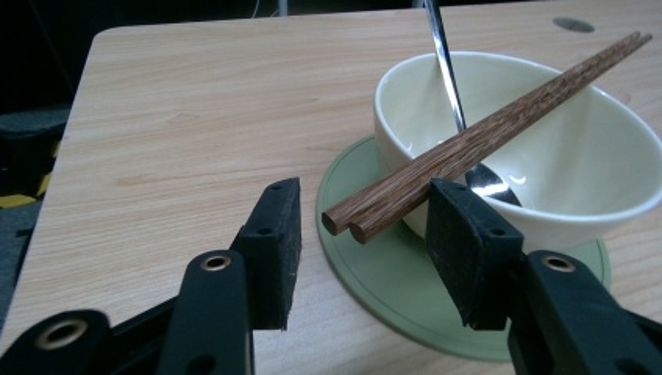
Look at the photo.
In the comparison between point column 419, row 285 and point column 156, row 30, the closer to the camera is point column 419, row 285.
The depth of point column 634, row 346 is 4.8 centimetres.
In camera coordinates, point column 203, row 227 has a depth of 18.1 centimetres.
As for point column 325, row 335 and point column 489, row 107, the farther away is point column 489, row 107.
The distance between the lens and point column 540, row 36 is 39.7 centimetres.
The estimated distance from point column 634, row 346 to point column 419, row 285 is 11.6 centimetres.
